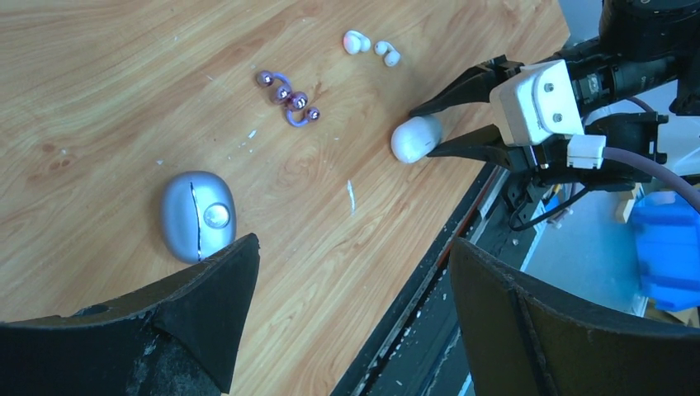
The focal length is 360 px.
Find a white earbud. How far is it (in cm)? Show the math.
Location: (356, 41)
Edge pixels: (343, 42), (370, 42)
Size in the image = 370 - 343 = 27 px
True size ≈ 2.6 cm
Depth = focal length * true size / size in the image = 360 * 2.6 / 27 = 34.7 cm
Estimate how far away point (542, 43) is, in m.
0.566
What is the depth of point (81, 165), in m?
0.218
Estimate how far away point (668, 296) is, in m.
0.746
